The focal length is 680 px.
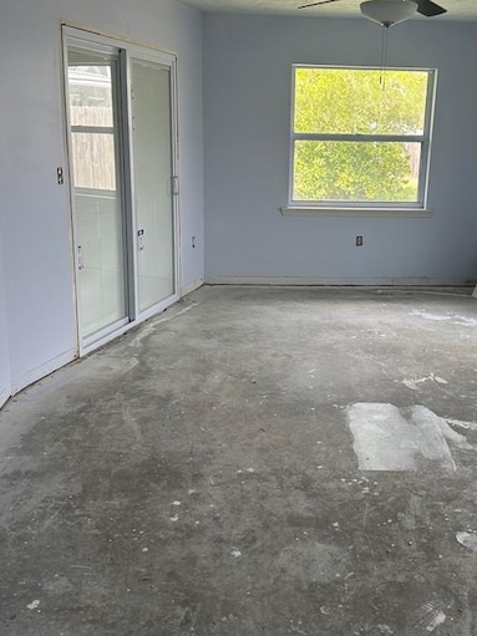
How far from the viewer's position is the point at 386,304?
6069 mm

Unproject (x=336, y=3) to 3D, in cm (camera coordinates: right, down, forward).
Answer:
(78, -249, 530)

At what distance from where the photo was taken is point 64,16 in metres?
4.06

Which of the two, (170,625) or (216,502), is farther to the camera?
(216,502)

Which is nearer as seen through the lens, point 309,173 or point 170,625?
point 170,625

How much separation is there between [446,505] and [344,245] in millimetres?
4212

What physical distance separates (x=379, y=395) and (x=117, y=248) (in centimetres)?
223

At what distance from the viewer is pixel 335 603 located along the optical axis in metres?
2.18

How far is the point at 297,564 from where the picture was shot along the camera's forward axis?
238 centimetres

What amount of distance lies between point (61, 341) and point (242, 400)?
1288 millimetres

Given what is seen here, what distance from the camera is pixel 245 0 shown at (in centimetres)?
539

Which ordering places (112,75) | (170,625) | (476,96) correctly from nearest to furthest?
(170,625) < (112,75) < (476,96)

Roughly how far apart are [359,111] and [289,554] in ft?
16.1

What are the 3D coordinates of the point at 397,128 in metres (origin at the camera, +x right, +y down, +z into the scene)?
(1.53, -1.81, 6.39)

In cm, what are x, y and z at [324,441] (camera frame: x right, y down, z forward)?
(43, 61, 334)

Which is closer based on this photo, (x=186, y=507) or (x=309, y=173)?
(x=186, y=507)

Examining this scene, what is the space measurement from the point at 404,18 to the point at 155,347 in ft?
8.68

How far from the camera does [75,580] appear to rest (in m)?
2.33

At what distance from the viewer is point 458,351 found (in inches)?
186

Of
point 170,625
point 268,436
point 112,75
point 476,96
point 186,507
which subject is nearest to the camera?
point 170,625

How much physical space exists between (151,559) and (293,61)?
507 centimetres

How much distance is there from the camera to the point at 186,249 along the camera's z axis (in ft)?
20.5

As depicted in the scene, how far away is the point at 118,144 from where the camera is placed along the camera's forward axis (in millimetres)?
4796
